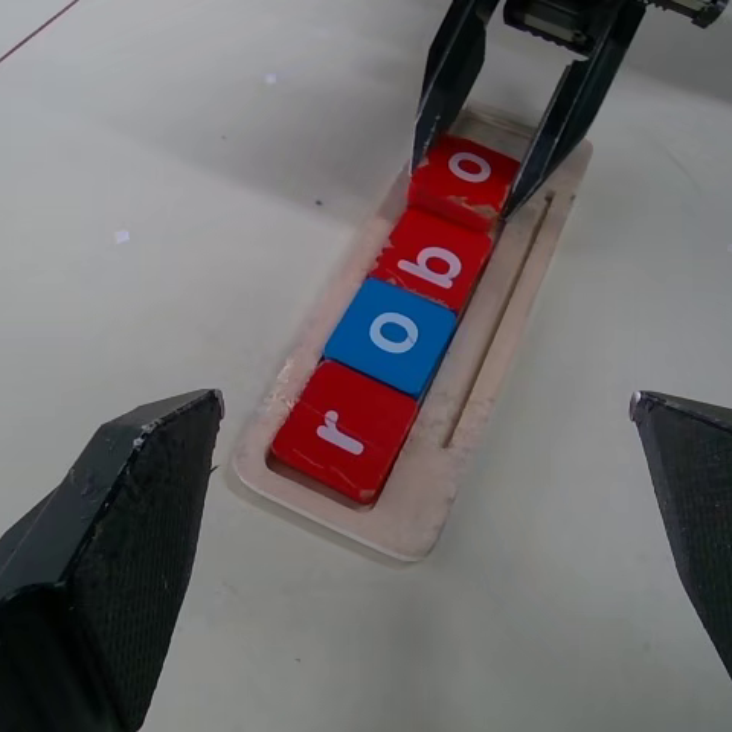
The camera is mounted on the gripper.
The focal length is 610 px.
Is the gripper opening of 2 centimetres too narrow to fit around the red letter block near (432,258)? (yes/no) yes
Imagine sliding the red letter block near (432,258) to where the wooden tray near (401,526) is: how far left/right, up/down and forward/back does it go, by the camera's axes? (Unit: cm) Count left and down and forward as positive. [+1.1, +7.7, -3.3]
